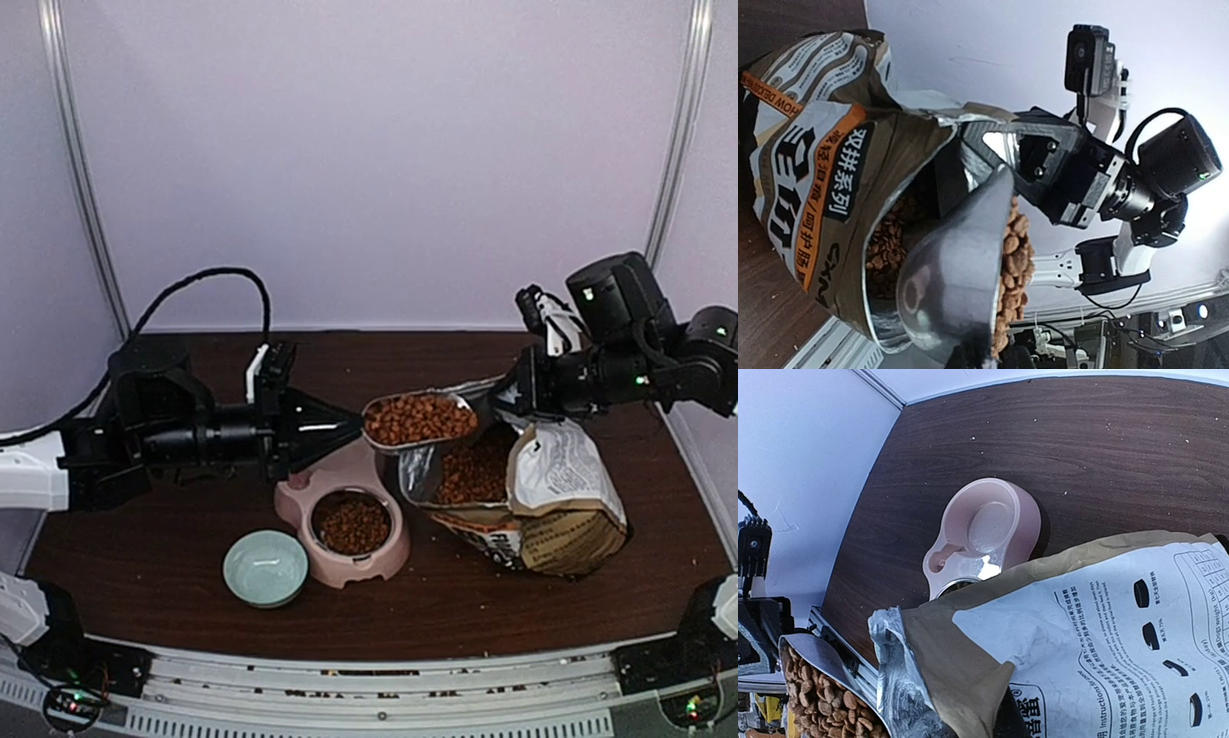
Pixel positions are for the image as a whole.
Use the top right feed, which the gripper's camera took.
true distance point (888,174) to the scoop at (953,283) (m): 0.085
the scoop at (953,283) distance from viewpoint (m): 0.094
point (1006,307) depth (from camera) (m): 0.126
